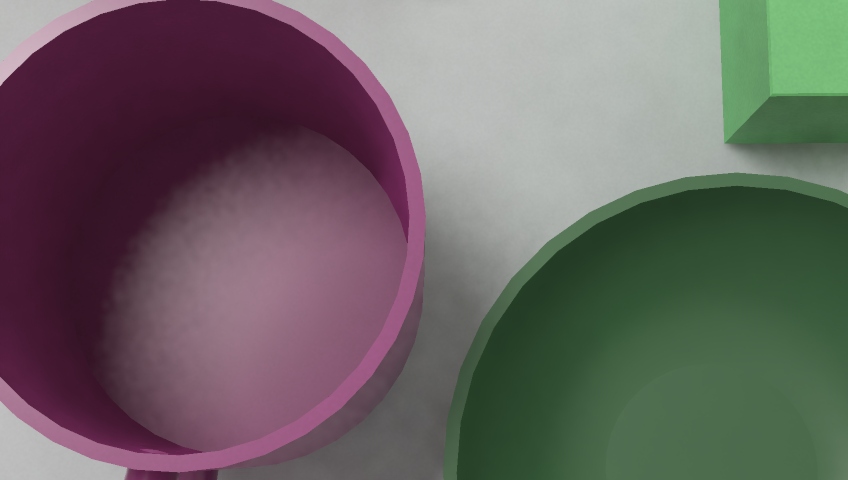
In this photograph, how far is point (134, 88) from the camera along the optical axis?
32.4cm

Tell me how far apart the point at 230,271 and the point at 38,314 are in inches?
2.10

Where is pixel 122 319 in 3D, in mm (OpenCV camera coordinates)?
(-74, 20, 362)

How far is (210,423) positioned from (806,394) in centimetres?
14.6

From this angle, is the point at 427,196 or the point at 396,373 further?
the point at 427,196

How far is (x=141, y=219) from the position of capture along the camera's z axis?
0.36 meters

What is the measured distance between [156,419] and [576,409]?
0.337 feet

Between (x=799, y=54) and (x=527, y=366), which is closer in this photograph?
(x=799, y=54)

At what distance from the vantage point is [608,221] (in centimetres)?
32.8

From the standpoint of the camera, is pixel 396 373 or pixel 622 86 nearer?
pixel 396 373

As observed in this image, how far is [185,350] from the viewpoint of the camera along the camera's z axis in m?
0.36

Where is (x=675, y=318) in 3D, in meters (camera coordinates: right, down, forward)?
(0.062, 0.019, 0.360)

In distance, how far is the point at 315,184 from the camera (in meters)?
0.37

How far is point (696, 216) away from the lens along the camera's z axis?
34.0 centimetres

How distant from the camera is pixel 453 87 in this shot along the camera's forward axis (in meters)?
0.38

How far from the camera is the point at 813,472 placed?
1.170 ft

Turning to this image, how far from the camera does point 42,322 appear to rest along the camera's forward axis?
1.078 feet

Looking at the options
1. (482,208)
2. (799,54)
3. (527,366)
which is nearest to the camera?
(799,54)

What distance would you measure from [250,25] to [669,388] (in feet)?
0.47

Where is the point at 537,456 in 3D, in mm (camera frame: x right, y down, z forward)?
(27, 52, 351)

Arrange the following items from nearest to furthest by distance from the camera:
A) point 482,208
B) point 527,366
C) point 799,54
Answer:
point 799,54, point 527,366, point 482,208

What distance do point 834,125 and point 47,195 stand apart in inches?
7.30

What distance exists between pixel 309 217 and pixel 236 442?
58mm
